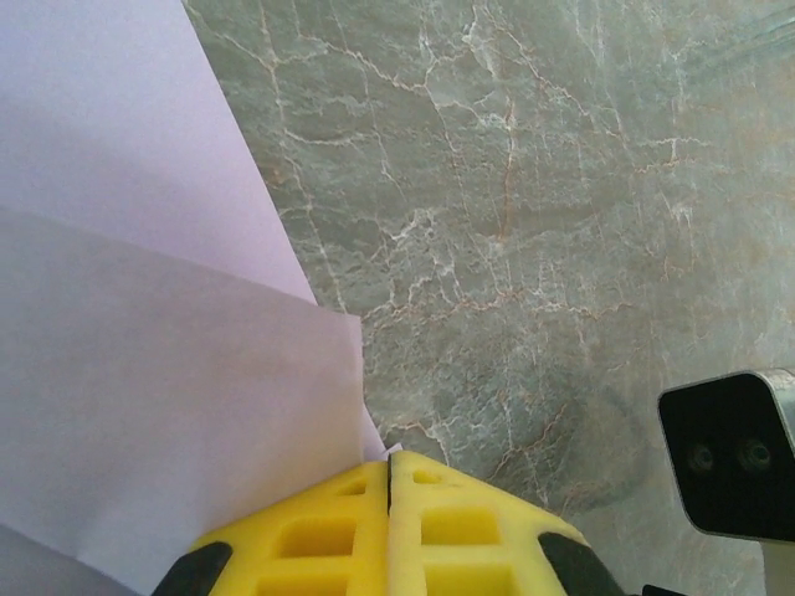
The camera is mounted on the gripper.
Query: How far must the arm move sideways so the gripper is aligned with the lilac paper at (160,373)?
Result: Left 0.035 m.
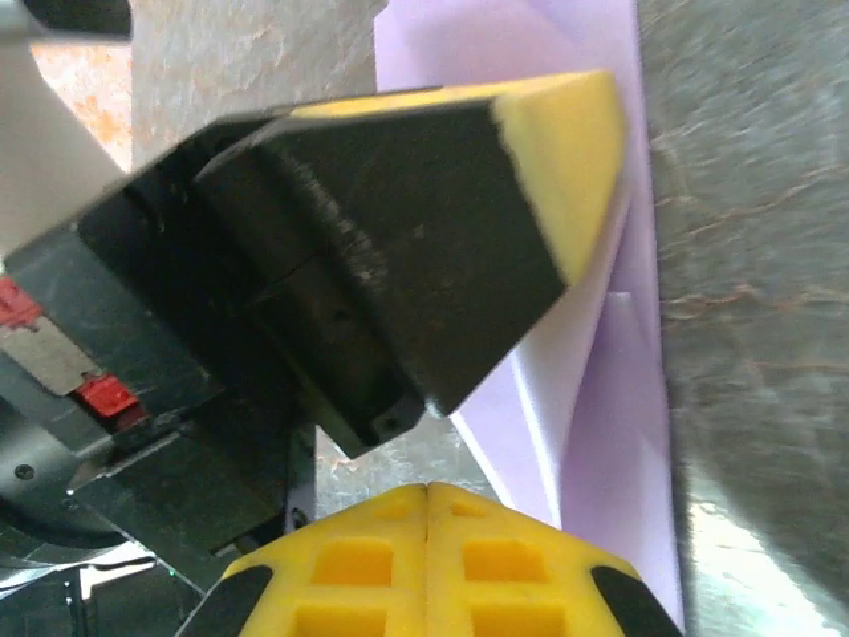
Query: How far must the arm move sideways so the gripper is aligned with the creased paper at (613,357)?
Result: Right 0.039 m.
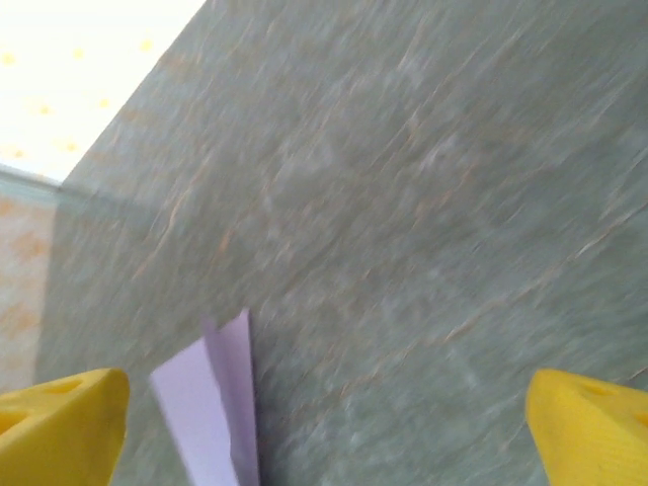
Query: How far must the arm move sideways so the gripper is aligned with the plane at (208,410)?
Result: Left 0.093 m.
